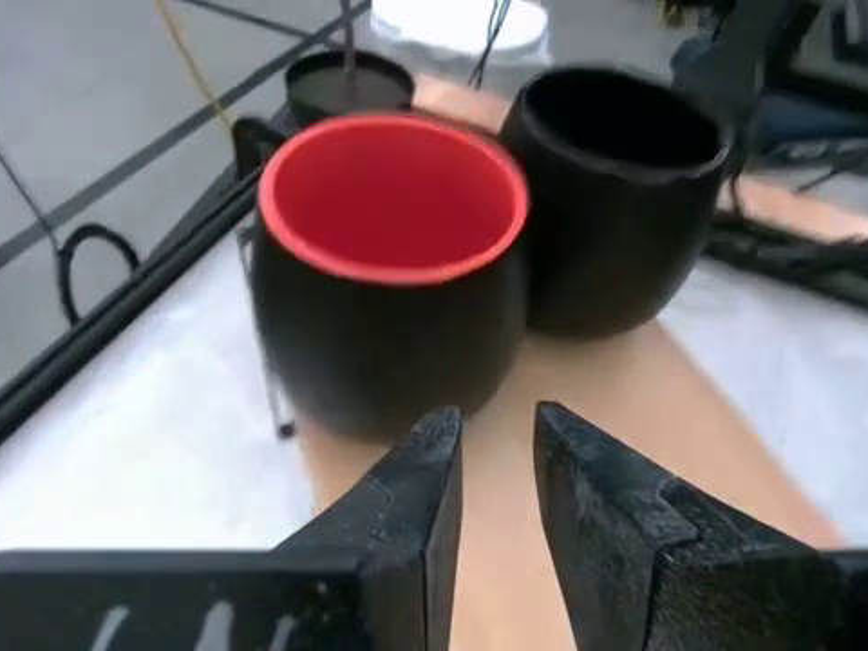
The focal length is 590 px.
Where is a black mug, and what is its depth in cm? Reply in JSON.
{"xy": [612, 190], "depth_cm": 21.4}
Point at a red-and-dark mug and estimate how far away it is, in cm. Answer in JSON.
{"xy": [386, 272], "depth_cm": 16.6}
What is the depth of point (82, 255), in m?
1.463
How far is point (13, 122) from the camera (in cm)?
214.1
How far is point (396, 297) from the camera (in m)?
0.167
